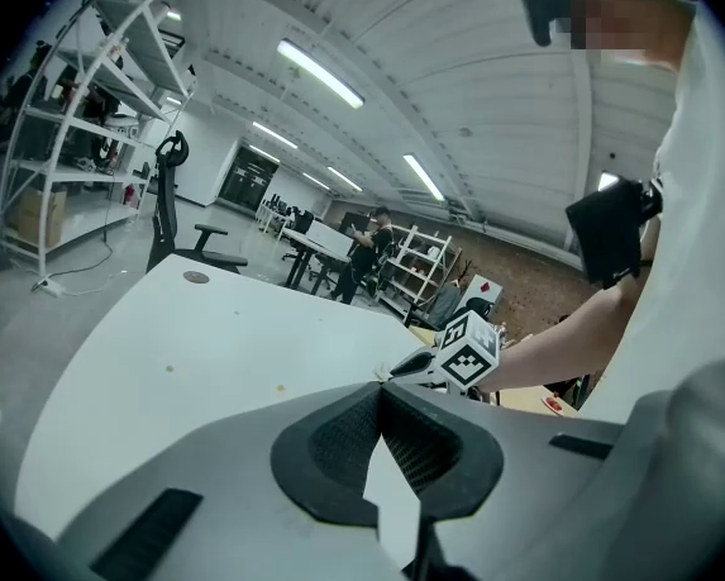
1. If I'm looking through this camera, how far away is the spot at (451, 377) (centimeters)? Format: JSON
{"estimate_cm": 23.9}
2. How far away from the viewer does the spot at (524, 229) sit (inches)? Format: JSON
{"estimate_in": 118.0}
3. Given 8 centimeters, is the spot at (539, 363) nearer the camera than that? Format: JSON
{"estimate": false}
